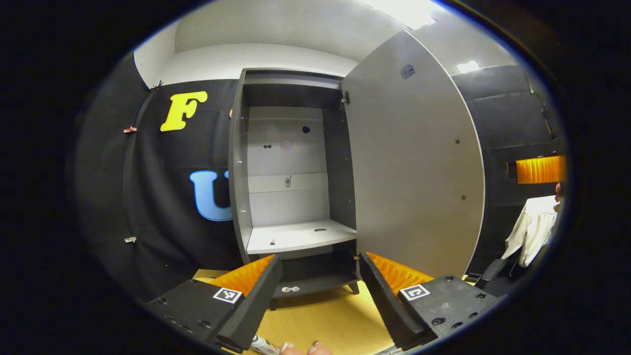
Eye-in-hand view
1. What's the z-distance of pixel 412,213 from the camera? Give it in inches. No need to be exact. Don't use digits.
eleven inches
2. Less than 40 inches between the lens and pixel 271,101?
yes
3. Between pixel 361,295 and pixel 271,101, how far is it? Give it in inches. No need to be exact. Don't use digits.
forty inches
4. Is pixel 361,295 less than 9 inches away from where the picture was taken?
no
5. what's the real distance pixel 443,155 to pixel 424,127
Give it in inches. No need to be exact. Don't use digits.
three inches
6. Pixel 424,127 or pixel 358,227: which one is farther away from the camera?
pixel 358,227
